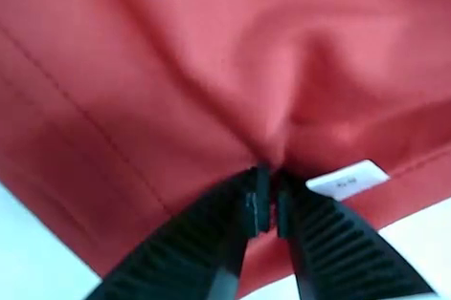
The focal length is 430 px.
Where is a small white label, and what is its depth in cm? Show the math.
Location: (340, 184)
Edge pixels: (317, 192), (381, 170)
Size in pixels = √((381 - 317)² + (192 - 170)²) = 68 px
Actual size ≈ 1.9 cm
Distance = focal length · actual size / size in pixels = 430 · 1.9 / 68 = 12.0 cm
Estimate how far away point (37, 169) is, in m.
0.123
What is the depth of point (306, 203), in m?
0.113
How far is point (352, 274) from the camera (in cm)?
8.8
